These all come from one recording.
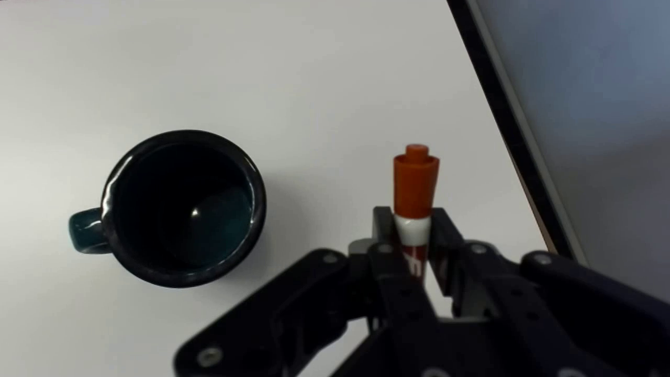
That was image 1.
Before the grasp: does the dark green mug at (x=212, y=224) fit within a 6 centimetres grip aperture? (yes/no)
No
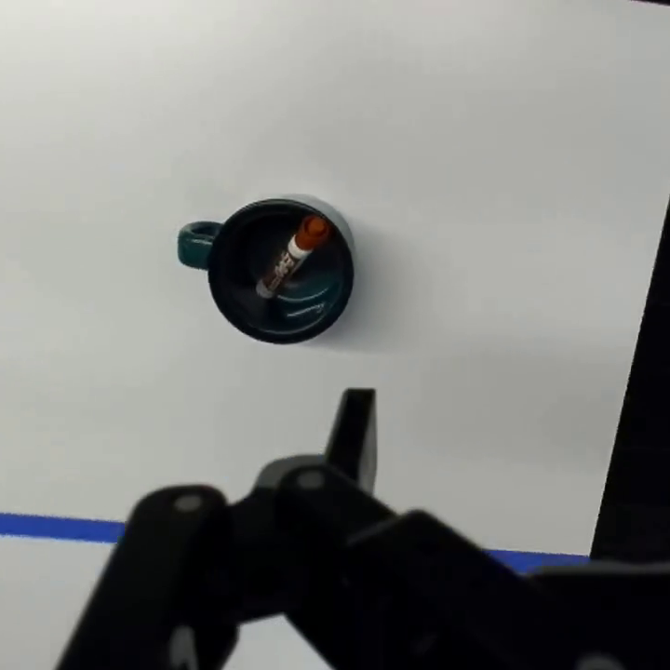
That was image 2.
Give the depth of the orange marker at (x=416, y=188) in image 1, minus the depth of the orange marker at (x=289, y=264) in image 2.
-35.3 centimetres
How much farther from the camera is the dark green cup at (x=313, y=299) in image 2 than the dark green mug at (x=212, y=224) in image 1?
22.4 centimetres
